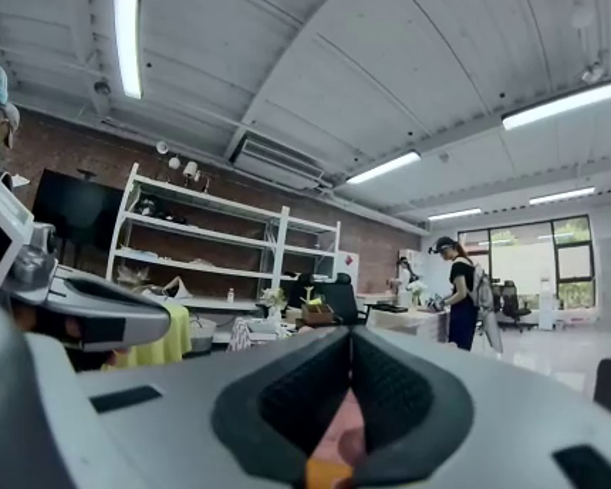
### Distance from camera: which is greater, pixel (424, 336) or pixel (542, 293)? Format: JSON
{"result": "pixel (542, 293)"}

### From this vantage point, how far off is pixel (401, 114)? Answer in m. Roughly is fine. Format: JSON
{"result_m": 2.0}

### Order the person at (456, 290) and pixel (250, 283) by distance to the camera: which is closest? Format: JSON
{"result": "person at (456, 290)"}

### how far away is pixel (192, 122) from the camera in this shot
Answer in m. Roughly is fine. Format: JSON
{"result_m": 2.7}

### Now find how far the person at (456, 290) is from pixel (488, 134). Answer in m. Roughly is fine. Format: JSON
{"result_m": 1.8}

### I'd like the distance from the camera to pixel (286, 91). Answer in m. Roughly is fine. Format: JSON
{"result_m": 2.0}

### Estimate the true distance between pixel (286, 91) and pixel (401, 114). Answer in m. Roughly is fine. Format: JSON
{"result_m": 1.3}

